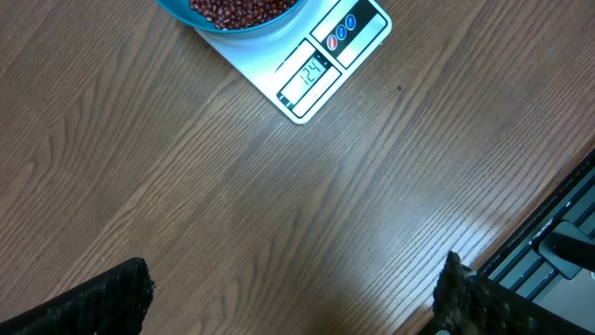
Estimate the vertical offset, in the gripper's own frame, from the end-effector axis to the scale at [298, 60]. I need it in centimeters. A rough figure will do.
It's 3 centimeters up.
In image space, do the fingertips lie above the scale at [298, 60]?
No.
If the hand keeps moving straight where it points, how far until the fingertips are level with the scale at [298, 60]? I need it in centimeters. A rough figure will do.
Roughly 27 centimeters ahead of the tips.
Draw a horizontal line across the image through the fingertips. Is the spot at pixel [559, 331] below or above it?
The spot at pixel [559, 331] appears below the fingertips in the image.
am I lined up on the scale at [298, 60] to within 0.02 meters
no
